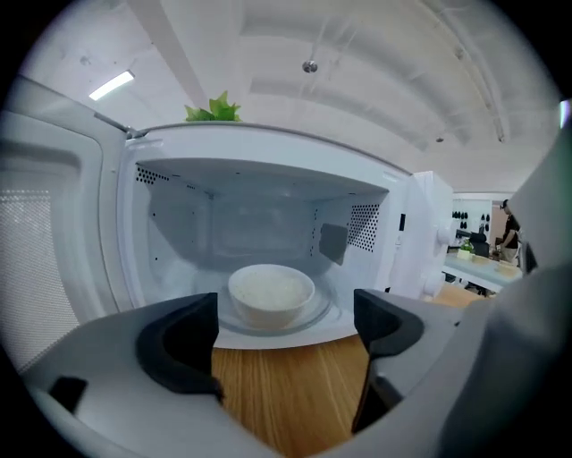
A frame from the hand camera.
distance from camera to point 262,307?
125 mm.

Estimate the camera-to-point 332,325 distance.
163 mm.

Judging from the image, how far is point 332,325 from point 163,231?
282 mm.

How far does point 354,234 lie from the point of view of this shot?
209 mm.

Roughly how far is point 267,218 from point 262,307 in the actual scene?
272 mm.

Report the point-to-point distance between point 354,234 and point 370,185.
95 mm.

